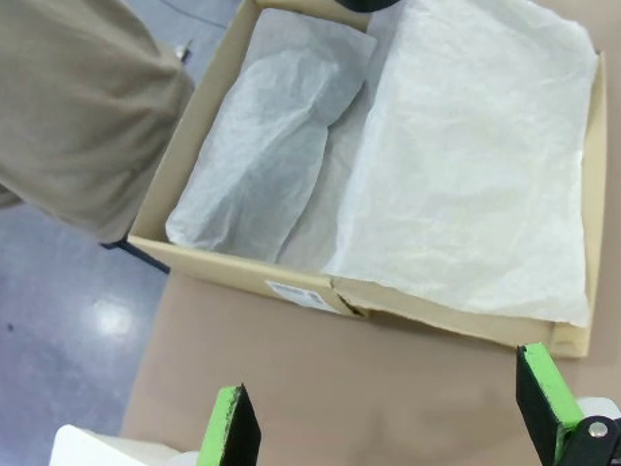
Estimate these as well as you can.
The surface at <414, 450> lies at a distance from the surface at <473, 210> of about 223 mm.
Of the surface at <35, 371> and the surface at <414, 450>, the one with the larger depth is the surface at <35, 371>.
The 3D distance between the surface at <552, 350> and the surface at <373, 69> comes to 334 mm.
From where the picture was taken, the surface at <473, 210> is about 405 mm away.
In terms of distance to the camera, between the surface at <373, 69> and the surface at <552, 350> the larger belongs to the surface at <373, 69>.
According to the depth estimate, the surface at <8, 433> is 1797 mm from the camera.
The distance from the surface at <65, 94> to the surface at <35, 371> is 1745 mm.
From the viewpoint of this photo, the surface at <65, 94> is 553 mm away.
